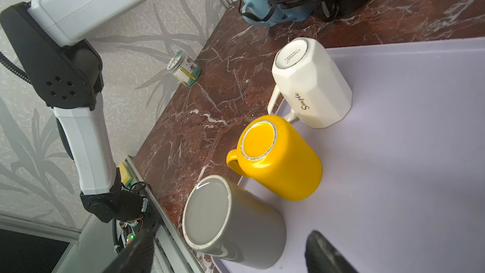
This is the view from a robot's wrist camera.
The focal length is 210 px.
Input: Right or left — which way should the gripper go to line up with the yellow mug near (274, 157)?
Output: Right
Input: quick one: in the image, would the yellow mug near (274, 157) go down or up to get to the base-up grey mug near (232, 226)?
Output: Down
